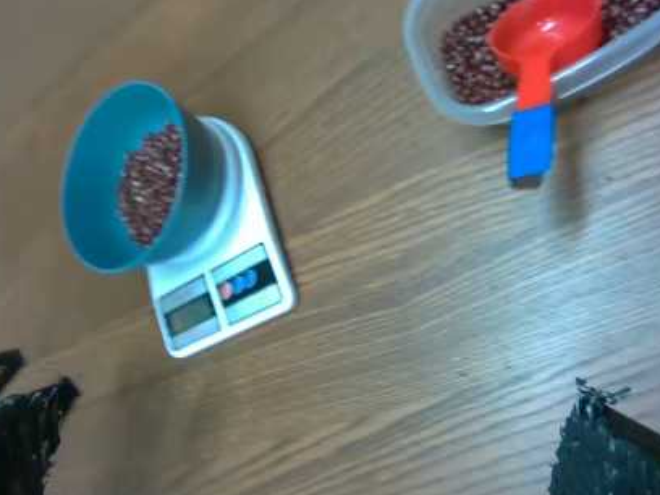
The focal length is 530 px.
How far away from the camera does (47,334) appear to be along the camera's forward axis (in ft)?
2.107

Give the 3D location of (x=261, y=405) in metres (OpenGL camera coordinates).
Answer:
(-0.061, -0.138, -0.461)

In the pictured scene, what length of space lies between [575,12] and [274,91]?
0.889 feet

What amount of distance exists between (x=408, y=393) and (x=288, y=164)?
0.225 m

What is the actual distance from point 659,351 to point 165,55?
21.84 inches

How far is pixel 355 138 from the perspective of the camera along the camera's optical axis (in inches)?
17.57

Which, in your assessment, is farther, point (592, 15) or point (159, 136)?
point (159, 136)

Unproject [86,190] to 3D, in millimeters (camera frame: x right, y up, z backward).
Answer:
(-236, 56, -498)

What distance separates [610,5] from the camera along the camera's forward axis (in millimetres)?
332

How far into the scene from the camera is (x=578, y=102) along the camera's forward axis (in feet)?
1.171

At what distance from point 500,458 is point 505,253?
0.451ft

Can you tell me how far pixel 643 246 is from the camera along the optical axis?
0.327m

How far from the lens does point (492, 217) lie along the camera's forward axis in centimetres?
37.8

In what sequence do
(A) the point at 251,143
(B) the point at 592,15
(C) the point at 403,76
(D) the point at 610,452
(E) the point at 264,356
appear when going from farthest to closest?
1. (A) the point at 251,143
2. (E) the point at 264,356
3. (C) the point at 403,76
4. (B) the point at 592,15
5. (D) the point at 610,452

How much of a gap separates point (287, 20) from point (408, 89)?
0.532ft

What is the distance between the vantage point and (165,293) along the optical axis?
512mm

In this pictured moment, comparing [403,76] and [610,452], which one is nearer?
[610,452]

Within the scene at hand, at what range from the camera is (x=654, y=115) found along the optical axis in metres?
0.333

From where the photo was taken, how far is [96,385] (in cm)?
58.0

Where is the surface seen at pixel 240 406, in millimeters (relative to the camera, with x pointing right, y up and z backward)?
(-81, -143, -472)

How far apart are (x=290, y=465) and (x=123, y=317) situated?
10.09 inches

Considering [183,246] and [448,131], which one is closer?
[448,131]

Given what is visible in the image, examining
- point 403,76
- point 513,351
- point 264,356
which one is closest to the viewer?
point 513,351
